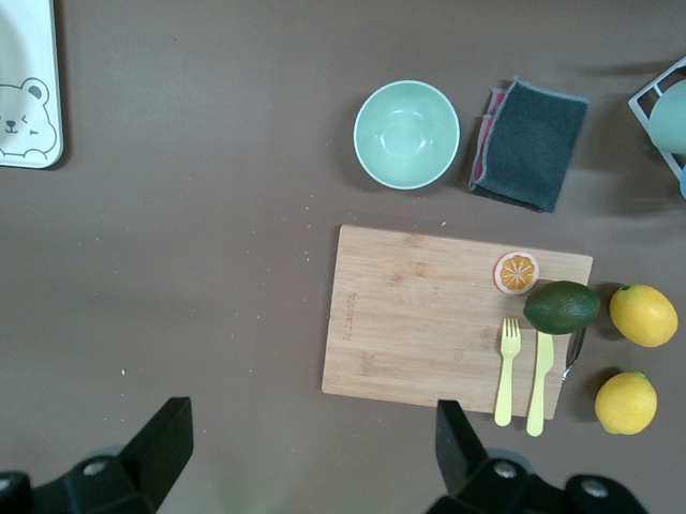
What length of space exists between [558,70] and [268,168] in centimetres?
37.9

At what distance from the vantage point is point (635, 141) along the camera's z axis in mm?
514

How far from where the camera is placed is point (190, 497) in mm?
644

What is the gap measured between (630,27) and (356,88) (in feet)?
1.09

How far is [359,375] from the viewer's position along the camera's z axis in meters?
0.58

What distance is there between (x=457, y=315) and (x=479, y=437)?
0.20 metres

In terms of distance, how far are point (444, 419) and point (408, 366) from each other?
0.45 metres

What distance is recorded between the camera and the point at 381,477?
2.042 feet

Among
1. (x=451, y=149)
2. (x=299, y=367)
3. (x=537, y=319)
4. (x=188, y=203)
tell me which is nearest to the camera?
(x=451, y=149)

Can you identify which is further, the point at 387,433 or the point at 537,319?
the point at 387,433

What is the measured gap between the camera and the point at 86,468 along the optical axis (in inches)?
4.11

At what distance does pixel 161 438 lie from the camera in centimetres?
12.4

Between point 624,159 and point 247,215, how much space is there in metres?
0.49

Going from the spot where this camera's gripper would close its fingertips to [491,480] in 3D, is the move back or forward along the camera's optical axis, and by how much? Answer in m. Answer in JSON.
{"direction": "back", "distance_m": 0.063}

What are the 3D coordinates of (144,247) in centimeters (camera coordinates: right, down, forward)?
(-27.6, -1.5, 56.5)

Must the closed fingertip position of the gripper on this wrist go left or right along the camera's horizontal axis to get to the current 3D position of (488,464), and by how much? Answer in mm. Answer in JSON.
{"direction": "right", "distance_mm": 48}

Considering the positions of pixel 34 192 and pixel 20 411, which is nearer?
pixel 34 192

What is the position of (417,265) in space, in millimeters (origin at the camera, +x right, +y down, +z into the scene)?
(93, 8, 541)

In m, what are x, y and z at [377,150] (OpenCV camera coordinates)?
(0.039, -0.133, 0.510)

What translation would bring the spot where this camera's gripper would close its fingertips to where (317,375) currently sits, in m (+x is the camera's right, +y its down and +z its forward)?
(-0.029, 0.107, 0.429)

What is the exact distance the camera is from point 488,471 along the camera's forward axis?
10.4cm

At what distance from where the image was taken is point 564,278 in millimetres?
537

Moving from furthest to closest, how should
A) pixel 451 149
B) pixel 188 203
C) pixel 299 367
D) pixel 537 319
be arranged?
pixel 299 367, pixel 188 203, pixel 537 319, pixel 451 149

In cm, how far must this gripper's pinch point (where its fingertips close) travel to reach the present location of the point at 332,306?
39.5

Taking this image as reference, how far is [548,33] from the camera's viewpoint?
494mm

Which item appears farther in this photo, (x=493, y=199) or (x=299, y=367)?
(x=299, y=367)

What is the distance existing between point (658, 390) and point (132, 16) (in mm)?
858
